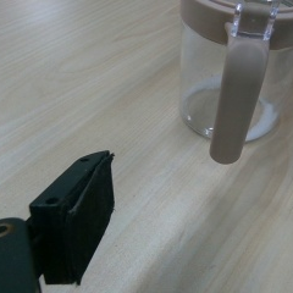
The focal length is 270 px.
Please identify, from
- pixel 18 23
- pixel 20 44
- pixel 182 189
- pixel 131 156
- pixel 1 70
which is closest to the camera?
pixel 182 189

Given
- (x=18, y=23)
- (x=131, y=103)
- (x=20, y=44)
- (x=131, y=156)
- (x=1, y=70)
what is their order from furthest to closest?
(x=18, y=23) > (x=20, y=44) > (x=1, y=70) > (x=131, y=103) > (x=131, y=156)

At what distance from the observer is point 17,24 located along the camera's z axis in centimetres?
31.4

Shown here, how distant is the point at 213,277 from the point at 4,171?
0.476ft

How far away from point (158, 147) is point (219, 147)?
5.7 centimetres

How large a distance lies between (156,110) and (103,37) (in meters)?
0.128

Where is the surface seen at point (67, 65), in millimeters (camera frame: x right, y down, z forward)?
(-72, -76, 260)

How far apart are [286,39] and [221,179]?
0.090m

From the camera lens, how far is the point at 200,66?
0.505 feet

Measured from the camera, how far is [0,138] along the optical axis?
204 millimetres

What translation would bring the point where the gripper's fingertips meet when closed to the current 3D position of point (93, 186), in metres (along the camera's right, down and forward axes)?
(-0.043, 0.005, -0.027)

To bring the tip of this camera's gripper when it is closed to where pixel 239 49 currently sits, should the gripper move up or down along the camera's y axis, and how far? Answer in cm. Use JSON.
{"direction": "up", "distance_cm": 4.9}

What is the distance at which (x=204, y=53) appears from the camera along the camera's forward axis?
0.146m

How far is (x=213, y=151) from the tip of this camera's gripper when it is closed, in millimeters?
39

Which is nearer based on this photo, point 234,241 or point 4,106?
point 234,241

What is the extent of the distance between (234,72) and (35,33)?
0.846 ft

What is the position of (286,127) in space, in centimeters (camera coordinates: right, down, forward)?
(10.9, -1.5, 19.3)

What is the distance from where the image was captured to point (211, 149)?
14.8 centimetres

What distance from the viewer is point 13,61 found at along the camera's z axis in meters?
0.267

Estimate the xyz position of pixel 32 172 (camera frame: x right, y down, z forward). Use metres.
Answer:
(-0.072, 0.017, 0.184)

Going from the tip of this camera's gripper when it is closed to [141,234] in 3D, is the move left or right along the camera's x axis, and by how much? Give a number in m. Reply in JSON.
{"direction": "left", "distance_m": 0.029}

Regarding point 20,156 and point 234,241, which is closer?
point 234,241

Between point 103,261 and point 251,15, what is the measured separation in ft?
0.453

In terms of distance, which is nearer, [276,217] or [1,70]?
[276,217]

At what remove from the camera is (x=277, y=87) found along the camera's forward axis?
0.504ft

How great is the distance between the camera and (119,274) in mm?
138

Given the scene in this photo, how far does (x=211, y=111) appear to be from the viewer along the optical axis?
168 millimetres
